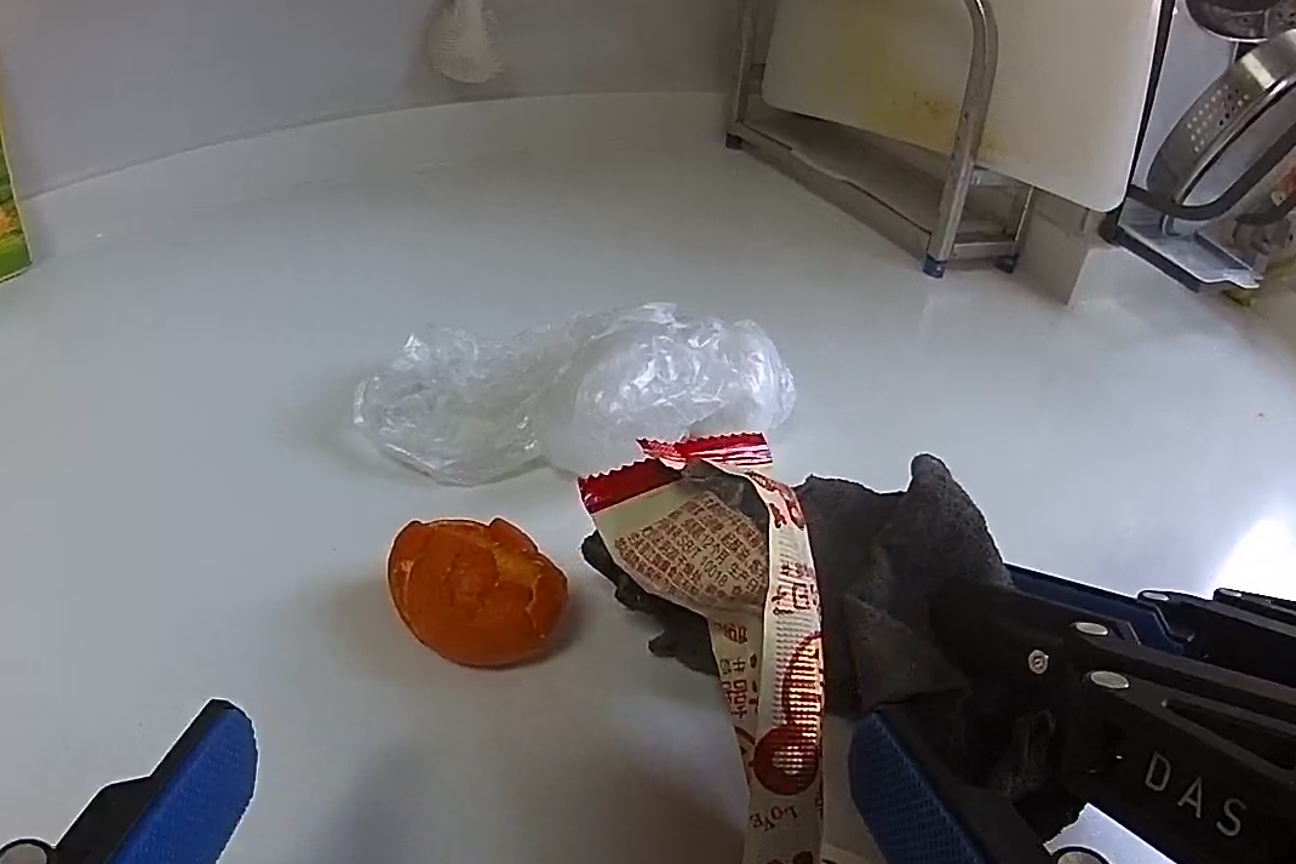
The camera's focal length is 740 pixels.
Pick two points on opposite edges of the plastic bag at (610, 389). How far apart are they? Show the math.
Actual size: about 14.0 cm
Endpoints: (353, 420), (788, 369)
Size in the image = sqrt((788 - 353)^2 + (420 - 369)^2) = 438 px
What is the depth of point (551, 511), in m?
0.220
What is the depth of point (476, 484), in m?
0.227
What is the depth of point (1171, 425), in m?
0.272
